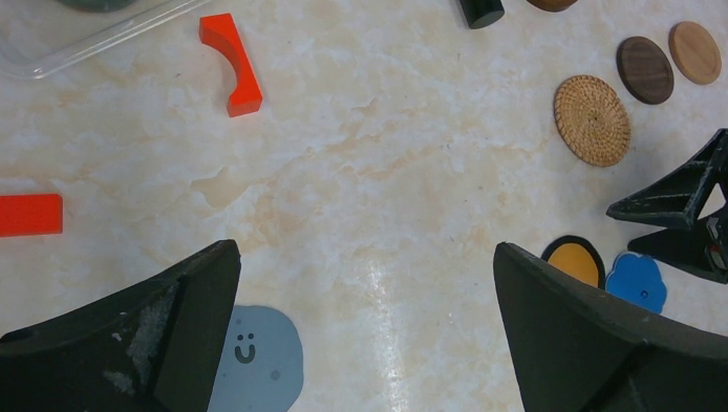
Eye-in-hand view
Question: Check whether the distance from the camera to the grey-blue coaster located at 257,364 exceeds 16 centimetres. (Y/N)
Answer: Y

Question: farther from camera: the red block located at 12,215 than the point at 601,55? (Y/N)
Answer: N

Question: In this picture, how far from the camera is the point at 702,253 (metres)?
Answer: The depth is 0.431 metres.

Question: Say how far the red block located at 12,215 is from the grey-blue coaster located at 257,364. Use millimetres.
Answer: roughly 189 millimetres

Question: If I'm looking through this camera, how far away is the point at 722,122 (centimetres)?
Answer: I'd estimate 59.1 centimetres.

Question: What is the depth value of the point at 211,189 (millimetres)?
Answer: It's 344 millimetres away.

